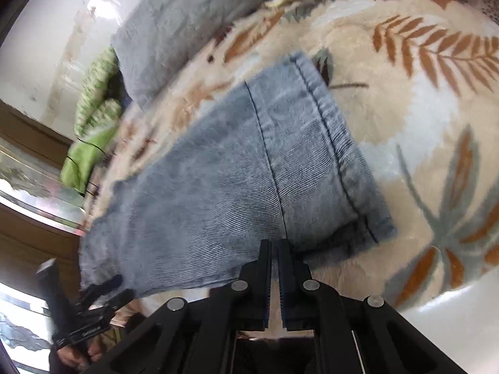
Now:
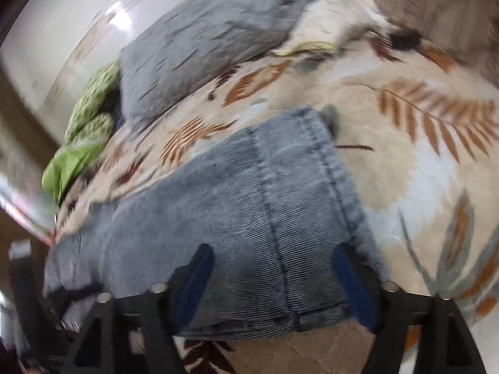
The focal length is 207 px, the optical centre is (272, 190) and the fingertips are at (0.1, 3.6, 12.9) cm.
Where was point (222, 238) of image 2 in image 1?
[231, 188]
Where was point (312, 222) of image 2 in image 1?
[307, 160]
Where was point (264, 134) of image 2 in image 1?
[260, 85]
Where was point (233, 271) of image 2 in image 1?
[243, 217]
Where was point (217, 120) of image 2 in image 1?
[218, 79]
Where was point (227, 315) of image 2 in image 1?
[243, 257]
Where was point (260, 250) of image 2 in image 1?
[265, 196]
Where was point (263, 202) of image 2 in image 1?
[263, 149]
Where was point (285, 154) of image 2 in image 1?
[281, 100]
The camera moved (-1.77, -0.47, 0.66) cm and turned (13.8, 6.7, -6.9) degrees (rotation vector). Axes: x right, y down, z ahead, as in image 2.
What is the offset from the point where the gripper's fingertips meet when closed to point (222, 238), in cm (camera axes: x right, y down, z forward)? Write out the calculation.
Same point in image 1: (231, 188)
Lens distortion: small
Without the rotation = (231, 188) rotated by (-13.8, -6.7, 6.9) degrees = (201, 233)
Shift in x = 201 - 222 = -21 px
Pixels from centre = 201 - 272 = -71 px
Depth = (focal length * move right - pixels from centre * move ahead) / shift = (207 * (-1.77) - (-71) * 0.66) / (-21) = (-366.39 - (-46.86)) / (-21) = -319.53 / (-21) = 15.2 cm
Right of the camera = (x - centre x) * depth / focal length = (222 - 272) * 15.2 / 207 = -3.7 cm
Down from the camera = (y - centre y) * depth / focal length = (238 - 190) * 15.2 / 207 = 3.5 cm
From the fingertips = (right, down, depth) - fingertips = (-3.7, 3.5, 15.2) - (0.1, 3.6, 12.9) = (-3.8, -0.1, 2.3) cm
If I closed now, would that point be between the fingertips? no
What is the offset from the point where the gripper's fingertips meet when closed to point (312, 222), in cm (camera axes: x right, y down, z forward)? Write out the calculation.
Same point in image 1: (307, 160)
Lens distortion: small
Without the rotation = (307, 160) rotated by (-13.8, -6.7, 6.9) degrees = (283, 213)
Shift in x = 283 - 312 = -29 px
Pixels from centre = 283 - 272 = 11 px
Depth = (focal length * move right - pixels from centre * move ahead) / shift = (207 * (-1.77) - 11 * 0.66) / (-29) = (-366.39 - 7.26) / (-29) = -373.65 / (-29) = 12.9 cm
Right of the camera = (x - centre x) * depth / focal length = (312 - 272) * 12.9 / 207 = 2.5 cm
Down from the camera = (y - centre y) * depth / focal length = (222 - 190) * 12.9 / 207 = 2.0 cm
From the fingertips = (right, down, depth) - fingertips = (2.5, 2.0, 12.9) - (0.1, 3.6, 12.9) = (2.4, -1.6, 0.0) cm
If I closed now, would that point be between the fingertips? maybe
